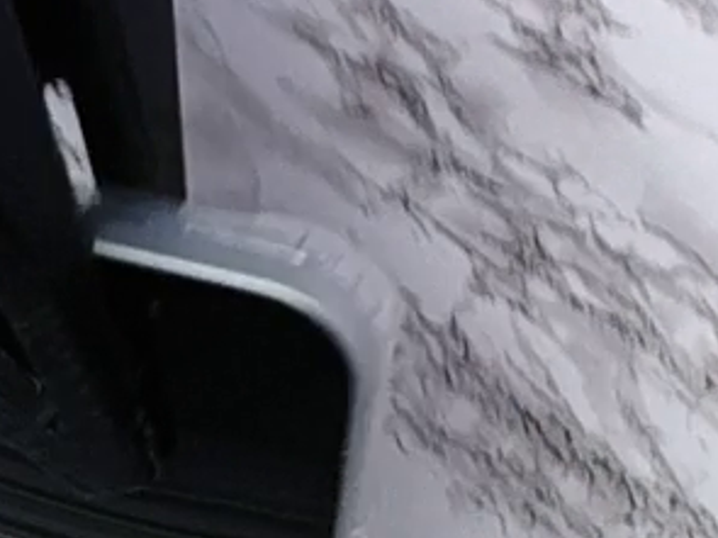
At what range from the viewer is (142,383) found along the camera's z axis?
0.107m

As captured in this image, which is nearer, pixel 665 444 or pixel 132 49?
pixel 132 49

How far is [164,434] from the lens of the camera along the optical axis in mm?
112

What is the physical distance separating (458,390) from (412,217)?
0.063 m

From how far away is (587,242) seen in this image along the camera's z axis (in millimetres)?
289

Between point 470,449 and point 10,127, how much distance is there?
0.188 metres

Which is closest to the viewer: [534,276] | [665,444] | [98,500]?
[98,500]

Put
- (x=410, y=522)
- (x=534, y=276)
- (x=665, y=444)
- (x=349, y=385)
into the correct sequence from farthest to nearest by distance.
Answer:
(x=534, y=276) > (x=665, y=444) > (x=410, y=522) > (x=349, y=385)

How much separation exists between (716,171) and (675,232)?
4.1 centimetres

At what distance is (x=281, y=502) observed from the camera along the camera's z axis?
11.4 cm

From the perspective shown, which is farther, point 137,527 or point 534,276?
point 534,276

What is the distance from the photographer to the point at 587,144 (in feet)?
1.024

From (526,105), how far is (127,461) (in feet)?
0.804

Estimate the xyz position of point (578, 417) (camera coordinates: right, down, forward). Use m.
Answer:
(0.069, 0.046, 0.255)

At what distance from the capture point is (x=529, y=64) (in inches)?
13.00

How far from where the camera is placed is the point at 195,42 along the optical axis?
312 millimetres

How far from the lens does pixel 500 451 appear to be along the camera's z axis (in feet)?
0.807

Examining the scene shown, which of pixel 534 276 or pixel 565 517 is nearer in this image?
pixel 565 517

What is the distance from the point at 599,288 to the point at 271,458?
7.69 inches

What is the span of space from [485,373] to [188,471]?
0.514 feet

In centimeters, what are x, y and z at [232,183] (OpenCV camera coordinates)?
(-4.3, -2.9, 28.1)

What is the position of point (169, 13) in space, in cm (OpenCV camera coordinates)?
(-2.8, -3.8, 12.0)

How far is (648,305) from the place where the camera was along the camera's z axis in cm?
27.9
